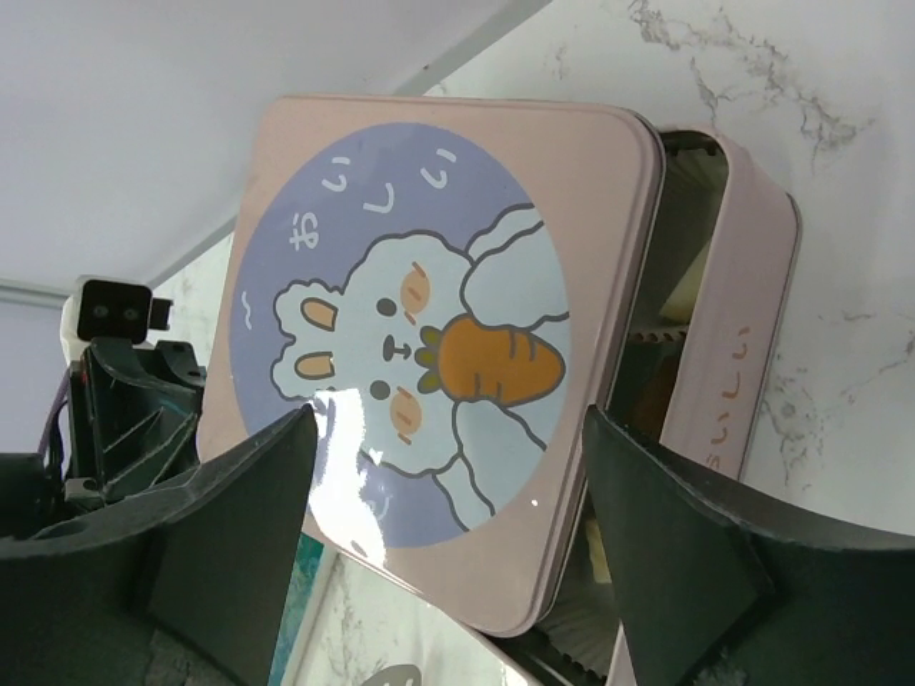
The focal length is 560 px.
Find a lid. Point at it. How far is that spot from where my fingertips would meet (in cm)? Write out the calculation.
Where the fingertips would meet: at (447, 422), depth ~ 14.9 cm
Lid: at (436, 250), depth ~ 19.7 cm
Forward = object depth - fingertip depth = 19.7 - 14.9 = 4.8 cm
Right of the fingertips ~ -0.4 cm
Down from the fingertips ~ -5.4 cm
Total distance = sqrt(forward**2 + right**2 + down**2) = sqrt(4.8**2 + (-0.4)**2 + (-5.4)**2) = 7.2 cm
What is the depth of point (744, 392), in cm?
18.2
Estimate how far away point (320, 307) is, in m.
0.227
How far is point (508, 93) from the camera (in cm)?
30.3
